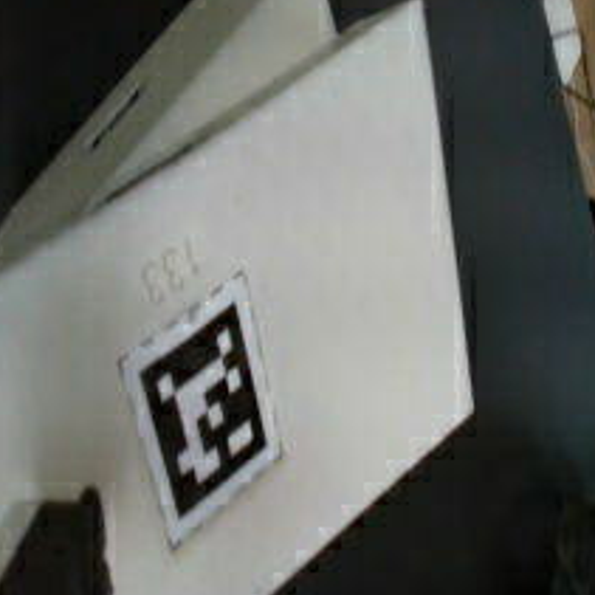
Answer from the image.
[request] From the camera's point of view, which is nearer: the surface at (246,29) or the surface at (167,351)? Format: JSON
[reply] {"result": "surface at (167,351)"}
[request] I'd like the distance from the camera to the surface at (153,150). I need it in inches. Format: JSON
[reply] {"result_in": 4.0}
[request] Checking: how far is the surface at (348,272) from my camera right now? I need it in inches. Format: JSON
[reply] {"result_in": 3.8}
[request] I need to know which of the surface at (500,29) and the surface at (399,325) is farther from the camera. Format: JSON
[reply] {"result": "surface at (500,29)"}
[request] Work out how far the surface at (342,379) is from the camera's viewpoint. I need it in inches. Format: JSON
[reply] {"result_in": 3.9}
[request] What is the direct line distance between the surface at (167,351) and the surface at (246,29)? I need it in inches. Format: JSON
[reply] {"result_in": 2.0}
